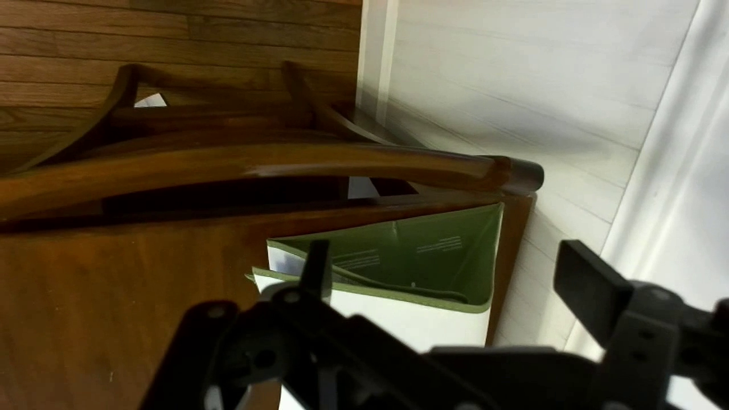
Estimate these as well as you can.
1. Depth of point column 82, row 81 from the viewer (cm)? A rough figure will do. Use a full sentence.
The depth of point column 82, row 81 is 103cm.
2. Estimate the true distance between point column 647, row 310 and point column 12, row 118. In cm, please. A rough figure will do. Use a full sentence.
The estimated distance from point column 12, row 118 to point column 647, row 310 is 131cm.
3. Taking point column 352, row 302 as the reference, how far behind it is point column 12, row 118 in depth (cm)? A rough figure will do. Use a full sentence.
The front-to-back separation from point column 352, row 302 back to point column 12, row 118 is 62cm.
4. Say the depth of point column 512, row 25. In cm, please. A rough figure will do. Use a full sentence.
From where the picture was taken, point column 512, row 25 is about 62cm away.
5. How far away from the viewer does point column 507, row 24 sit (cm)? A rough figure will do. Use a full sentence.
Looking through the camera, point column 507, row 24 is about 63cm away.
